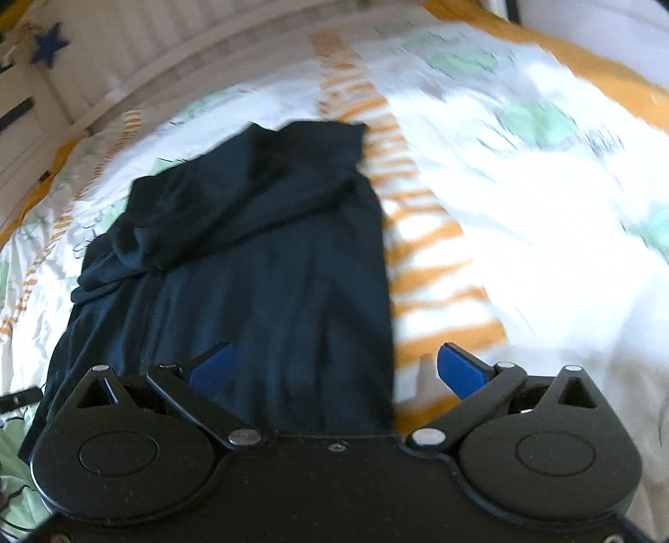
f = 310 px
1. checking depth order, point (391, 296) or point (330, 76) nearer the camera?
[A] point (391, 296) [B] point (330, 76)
A
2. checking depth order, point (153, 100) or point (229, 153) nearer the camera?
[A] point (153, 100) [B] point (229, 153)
B
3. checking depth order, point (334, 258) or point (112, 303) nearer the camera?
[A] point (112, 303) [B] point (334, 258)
B
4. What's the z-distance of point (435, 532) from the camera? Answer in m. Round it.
0.03 meters
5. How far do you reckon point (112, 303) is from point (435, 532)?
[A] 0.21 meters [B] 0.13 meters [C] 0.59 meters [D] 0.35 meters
D
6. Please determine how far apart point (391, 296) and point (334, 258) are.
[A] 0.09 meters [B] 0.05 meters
B
